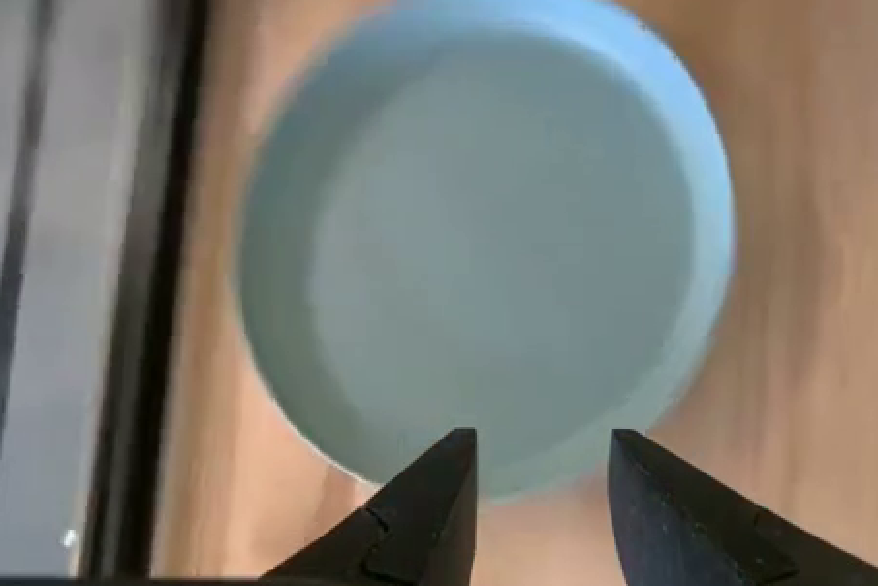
distance, fingertips to the plate at x=481, y=227:
5.7in
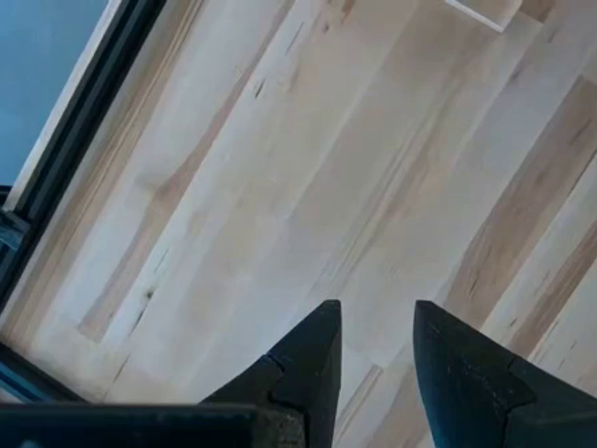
distance, fingertips to the black frame rail at x=55, y=175:
14.5in
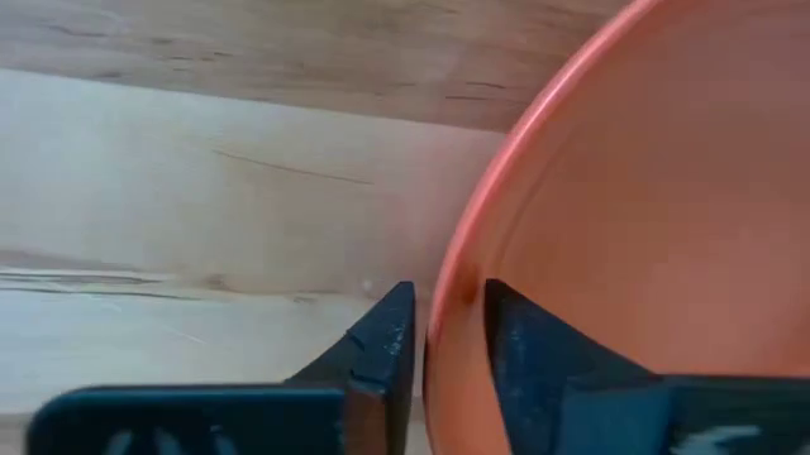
distance, fingertips to the terracotta plate at x=633, y=190:
2.5in
